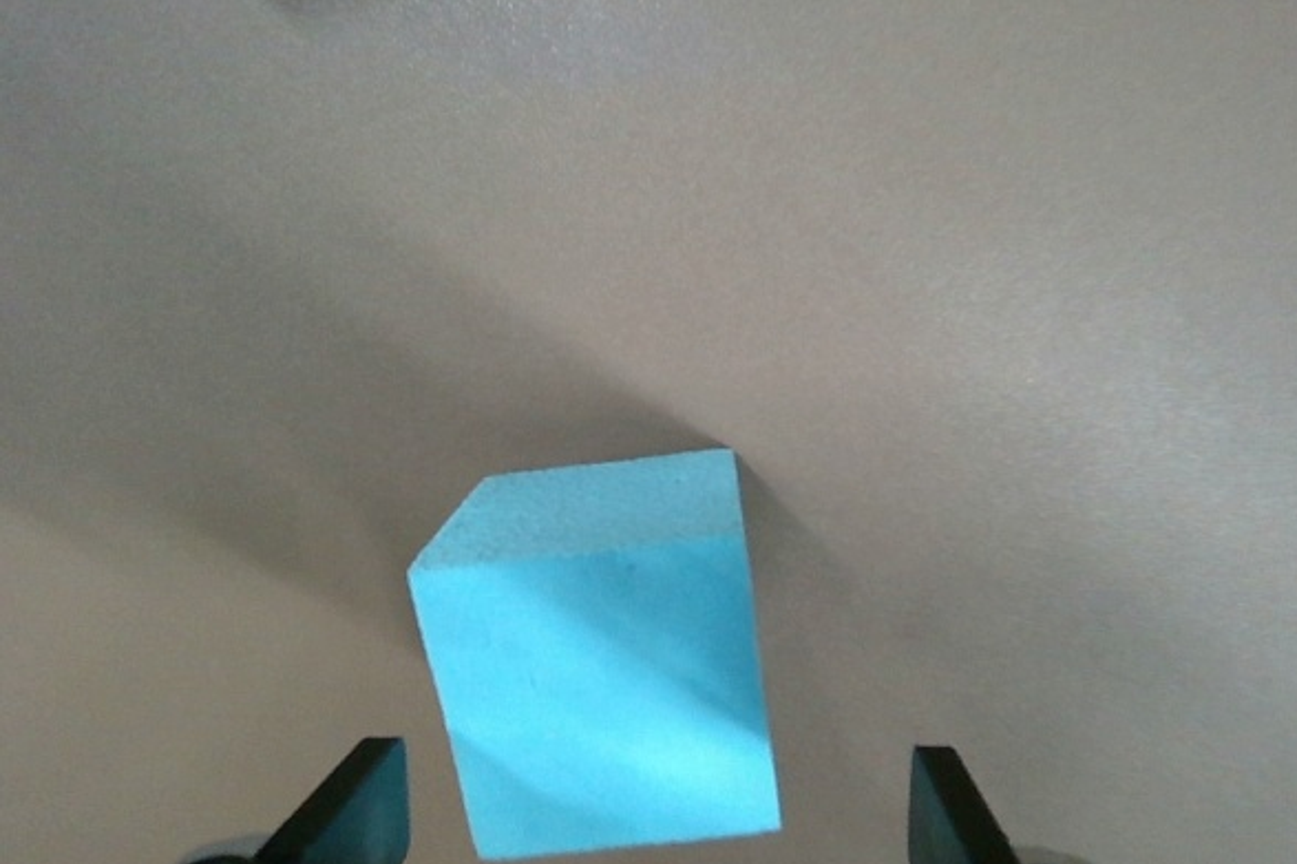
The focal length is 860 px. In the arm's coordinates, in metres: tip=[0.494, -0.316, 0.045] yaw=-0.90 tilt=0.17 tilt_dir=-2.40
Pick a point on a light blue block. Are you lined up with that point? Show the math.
Light blue block: pixel (602, 666)
Spot straight below the gripper: (660, 788)
Offset right in the image ≈ -0.009 m
Offset up in the image ≈ 0.029 m
Image right, in the arm's axes = (cos(yaw), sin(yaw)) = (cos(-0.90), sin(-0.90)) = (0.622, -0.783)
Image up, in the arm's axes = (-sin(yaw), cos(yaw)) = (0.783, 0.622)
Move = offset right × image right + offset up × image up = -0.009 × (0.622, -0.783) + 0.029 × (0.783, 0.622) = (0.017, 0.025) m
Target = tip + move = (0.494, -0.316) + (0.017, 0.025) = (0.511, -0.291) m
Length of the move = √(0.017² + 0.025²) = 0.030 m
Lined up (within 0.02 m)? 0.030 ≥ 0.02, so no
